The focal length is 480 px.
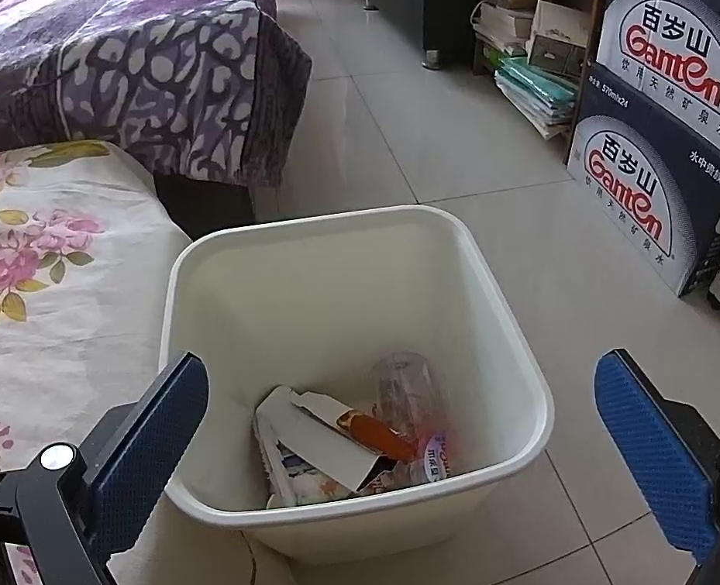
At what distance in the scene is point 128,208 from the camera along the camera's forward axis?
0.420 metres

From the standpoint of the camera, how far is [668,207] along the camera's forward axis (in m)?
0.598

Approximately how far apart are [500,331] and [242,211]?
0.536 meters

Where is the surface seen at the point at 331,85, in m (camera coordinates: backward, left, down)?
(-1.154, 0.081, -0.530)

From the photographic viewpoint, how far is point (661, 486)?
0.071 m

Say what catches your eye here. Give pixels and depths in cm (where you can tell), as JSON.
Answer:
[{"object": "white plastic trash bin", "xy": [505, 339], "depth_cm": 29.0}, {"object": "torn paper carton", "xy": [319, 432], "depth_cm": 43.7}, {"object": "orange wrapper", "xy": [385, 436], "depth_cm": 40.0}, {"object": "clear plastic bottle", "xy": [412, 386]}]

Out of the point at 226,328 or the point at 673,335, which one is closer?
the point at 226,328

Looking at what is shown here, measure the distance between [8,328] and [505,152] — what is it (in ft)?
2.922

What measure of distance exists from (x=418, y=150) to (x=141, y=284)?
70.7cm

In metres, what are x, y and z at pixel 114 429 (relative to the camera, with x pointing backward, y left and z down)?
(-0.079, 0.046, 0.027)

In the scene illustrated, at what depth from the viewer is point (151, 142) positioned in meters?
0.550

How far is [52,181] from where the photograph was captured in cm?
42.8

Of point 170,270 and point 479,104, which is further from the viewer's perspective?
point 479,104

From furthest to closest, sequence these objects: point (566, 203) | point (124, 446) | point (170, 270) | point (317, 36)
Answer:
point (317, 36)
point (566, 203)
point (170, 270)
point (124, 446)

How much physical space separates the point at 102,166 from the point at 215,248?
23.2cm

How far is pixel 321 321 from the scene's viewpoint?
42.6 centimetres

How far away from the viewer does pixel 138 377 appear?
10.79 inches

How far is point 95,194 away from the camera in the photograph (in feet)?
1.390
